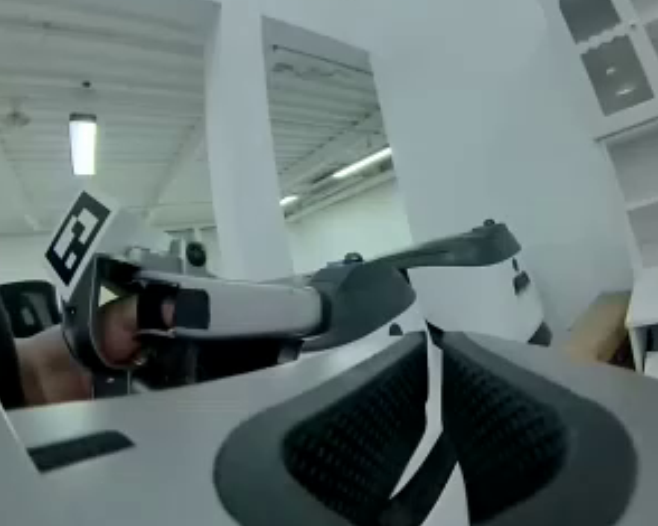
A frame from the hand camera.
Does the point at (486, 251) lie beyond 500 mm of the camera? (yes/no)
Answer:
yes
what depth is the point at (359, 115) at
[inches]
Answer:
139.4
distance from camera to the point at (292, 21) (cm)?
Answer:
167.4
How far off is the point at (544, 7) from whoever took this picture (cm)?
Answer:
84.5
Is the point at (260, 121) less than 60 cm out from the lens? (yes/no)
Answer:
no
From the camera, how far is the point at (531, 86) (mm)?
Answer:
1188
